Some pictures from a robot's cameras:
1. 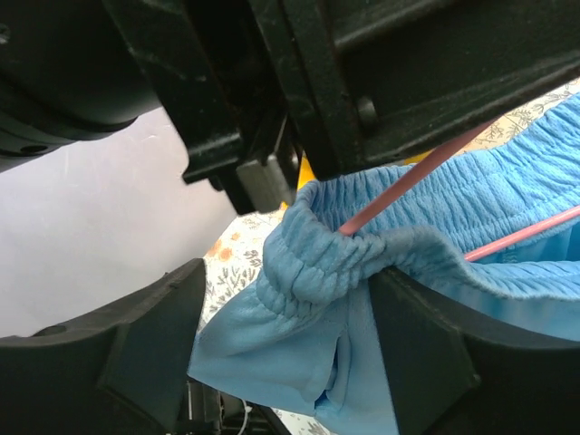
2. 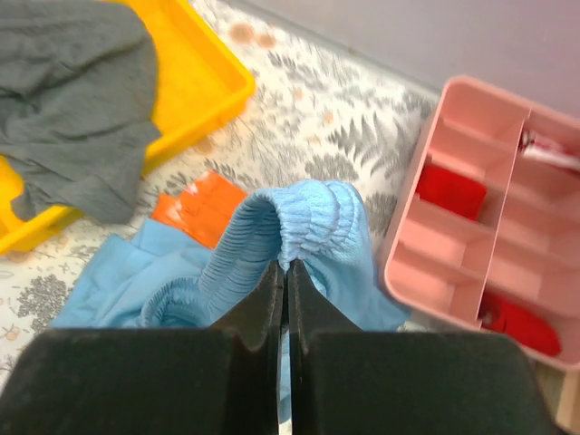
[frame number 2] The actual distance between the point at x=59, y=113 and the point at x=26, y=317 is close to 25.0 centimeters.
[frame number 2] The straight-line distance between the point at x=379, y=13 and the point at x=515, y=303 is 42.9 centimeters.
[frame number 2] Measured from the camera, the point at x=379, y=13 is 50.7 centimeters away.
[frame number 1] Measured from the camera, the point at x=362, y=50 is 6.4 centimeters away.
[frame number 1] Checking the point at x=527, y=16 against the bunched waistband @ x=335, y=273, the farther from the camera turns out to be the bunched waistband @ x=335, y=273.
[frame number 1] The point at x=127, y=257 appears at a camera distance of 62.9 centimeters.
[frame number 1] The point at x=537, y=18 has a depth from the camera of 6.2 centimeters.
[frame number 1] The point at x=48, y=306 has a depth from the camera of 57.8 centimeters.
